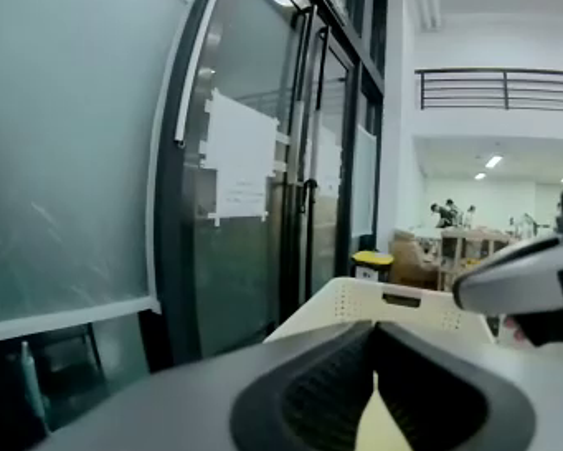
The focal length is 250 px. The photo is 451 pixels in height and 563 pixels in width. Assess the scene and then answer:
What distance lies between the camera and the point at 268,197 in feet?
4.815

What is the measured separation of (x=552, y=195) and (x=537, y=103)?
1.762m

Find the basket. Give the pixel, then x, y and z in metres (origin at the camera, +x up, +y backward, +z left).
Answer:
(362, 301), at (-0.145, -0.441, -0.143)

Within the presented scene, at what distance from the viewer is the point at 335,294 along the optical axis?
0.451m

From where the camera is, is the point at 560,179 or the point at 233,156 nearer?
the point at 233,156

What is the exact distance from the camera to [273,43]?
1306 mm

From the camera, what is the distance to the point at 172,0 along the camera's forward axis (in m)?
0.816

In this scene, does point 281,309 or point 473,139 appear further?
point 473,139

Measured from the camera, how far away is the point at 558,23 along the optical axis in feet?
5.671

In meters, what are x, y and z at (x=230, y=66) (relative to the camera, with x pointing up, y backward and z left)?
(0.743, -1.106, 0.288)

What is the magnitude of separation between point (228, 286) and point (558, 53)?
5.927 meters

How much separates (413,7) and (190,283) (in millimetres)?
5159

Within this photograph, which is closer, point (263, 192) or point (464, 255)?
point (263, 192)

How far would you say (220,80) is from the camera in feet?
3.535

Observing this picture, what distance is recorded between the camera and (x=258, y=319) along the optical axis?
1.517m

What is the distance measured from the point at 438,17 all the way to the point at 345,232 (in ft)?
14.740

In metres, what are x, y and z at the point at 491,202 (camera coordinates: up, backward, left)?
(0.349, -3.388, -3.702)

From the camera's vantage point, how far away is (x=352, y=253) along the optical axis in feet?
8.490
